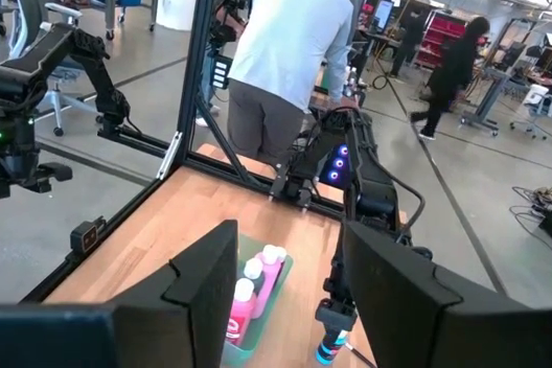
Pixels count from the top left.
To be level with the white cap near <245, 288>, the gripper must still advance 0.32 m.
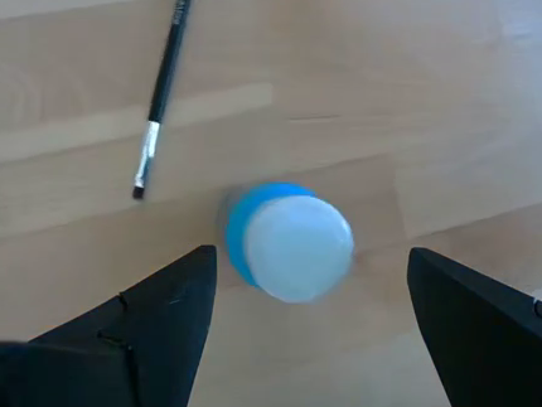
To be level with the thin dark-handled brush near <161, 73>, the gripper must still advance 0.10 m.
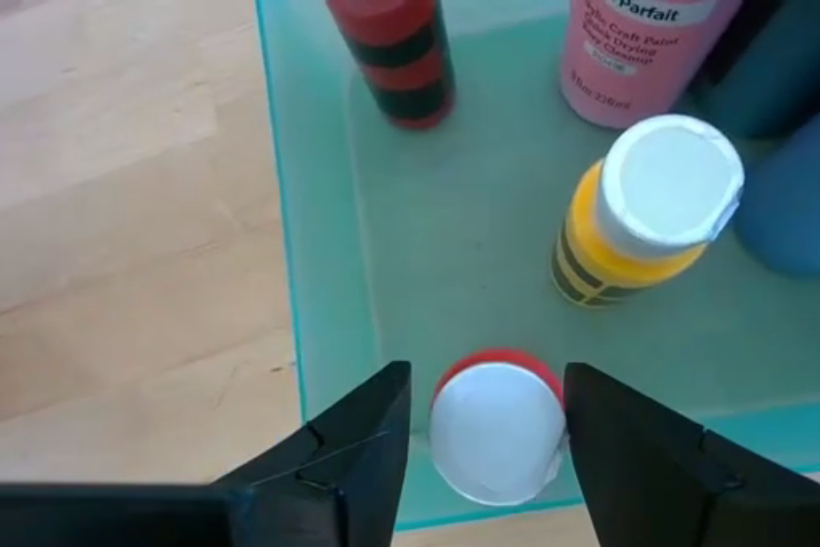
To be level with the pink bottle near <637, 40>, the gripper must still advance 0.07 m.
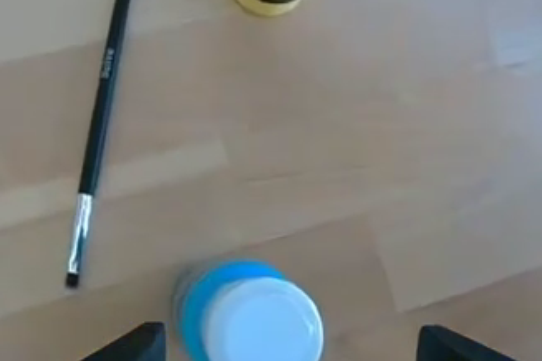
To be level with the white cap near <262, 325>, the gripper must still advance 0.01 m.
